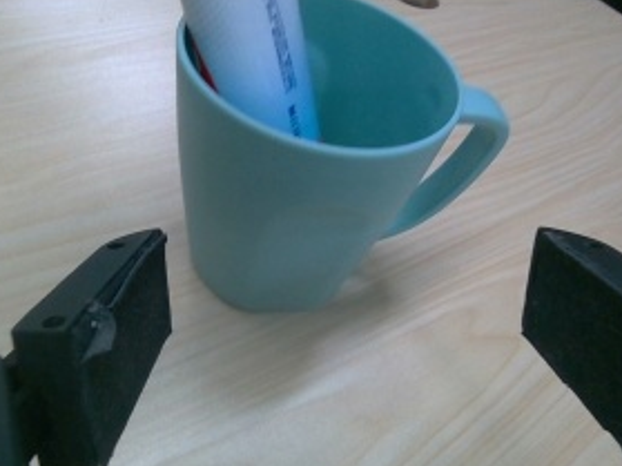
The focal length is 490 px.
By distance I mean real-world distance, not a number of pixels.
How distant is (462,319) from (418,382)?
0.041m

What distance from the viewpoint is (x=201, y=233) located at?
17.2 cm

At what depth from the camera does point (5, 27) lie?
0.269 metres

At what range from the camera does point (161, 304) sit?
0.093m

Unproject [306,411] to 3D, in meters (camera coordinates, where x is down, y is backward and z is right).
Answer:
(0.066, -0.180, -0.002)

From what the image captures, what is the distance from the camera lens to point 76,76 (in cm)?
25.9

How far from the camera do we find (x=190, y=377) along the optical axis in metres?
0.177

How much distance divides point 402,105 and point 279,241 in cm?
7.2

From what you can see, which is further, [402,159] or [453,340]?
[453,340]

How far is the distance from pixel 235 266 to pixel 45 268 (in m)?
0.079

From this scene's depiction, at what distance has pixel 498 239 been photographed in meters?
0.260

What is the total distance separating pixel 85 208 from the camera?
0.686ft

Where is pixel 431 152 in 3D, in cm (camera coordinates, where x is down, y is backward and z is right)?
(-2.2, -13.3, 3.3)

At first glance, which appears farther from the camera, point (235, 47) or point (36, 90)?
point (36, 90)

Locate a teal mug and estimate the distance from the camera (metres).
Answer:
(306,181), 0.125 metres

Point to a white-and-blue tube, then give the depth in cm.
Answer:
(257, 34), 13.0 cm

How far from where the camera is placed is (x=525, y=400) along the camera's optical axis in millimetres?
205

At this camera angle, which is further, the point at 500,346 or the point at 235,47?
the point at 500,346

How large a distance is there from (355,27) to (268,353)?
0.420 ft
